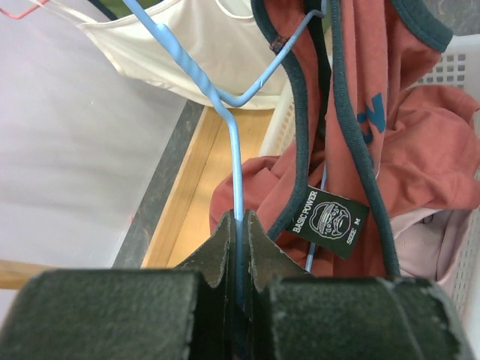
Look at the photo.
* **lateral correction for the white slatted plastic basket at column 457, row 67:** right
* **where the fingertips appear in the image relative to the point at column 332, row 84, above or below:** below
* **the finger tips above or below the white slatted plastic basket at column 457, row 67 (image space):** below
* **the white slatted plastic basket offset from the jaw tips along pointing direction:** 22.5 centimetres
